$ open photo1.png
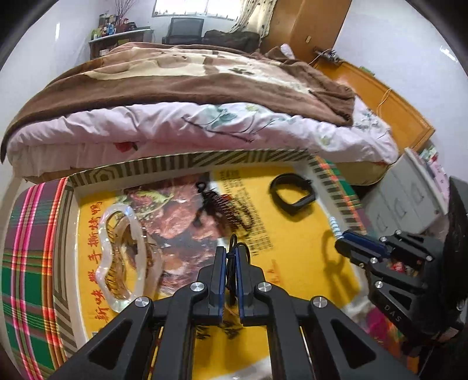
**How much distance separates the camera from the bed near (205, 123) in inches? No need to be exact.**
16 inches

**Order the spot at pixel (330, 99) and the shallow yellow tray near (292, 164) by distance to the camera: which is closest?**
the shallow yellow tray near (292, 164)

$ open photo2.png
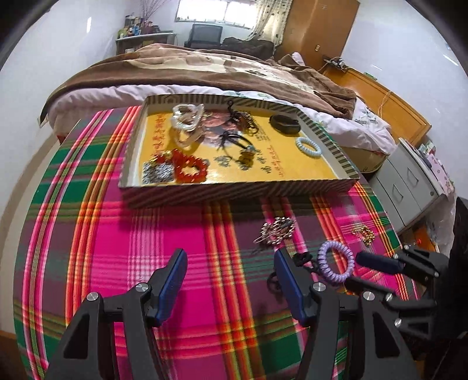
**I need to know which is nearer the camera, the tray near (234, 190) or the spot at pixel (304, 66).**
the tray near (234, 190)

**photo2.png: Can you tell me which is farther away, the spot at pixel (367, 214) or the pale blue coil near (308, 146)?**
the pale blue coil near (308, 146)

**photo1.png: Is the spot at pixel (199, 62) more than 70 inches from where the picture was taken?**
no

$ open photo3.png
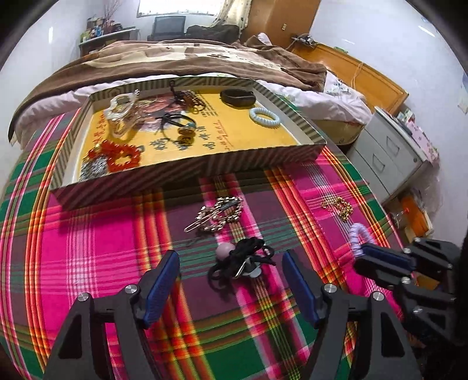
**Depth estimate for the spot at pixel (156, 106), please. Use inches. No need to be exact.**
9 inches

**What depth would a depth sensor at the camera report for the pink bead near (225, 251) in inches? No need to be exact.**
5 inches

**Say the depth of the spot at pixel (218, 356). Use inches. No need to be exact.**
4 inches

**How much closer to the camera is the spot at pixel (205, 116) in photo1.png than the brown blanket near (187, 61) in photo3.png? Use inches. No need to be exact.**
7 inches

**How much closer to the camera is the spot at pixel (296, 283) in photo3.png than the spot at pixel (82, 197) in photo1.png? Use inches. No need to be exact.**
3 inches

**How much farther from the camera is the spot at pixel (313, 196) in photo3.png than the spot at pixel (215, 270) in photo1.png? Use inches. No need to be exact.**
4 inches

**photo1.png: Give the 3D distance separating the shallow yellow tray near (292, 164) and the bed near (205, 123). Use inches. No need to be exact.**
10 inches

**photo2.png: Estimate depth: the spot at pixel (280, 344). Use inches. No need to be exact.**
5 inches

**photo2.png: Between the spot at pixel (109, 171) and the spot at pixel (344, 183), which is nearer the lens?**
the spot at pixel (109, 171)

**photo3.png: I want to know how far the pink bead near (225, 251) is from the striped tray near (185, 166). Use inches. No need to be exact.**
3 inches

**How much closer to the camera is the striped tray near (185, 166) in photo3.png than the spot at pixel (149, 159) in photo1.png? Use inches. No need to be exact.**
1 inch

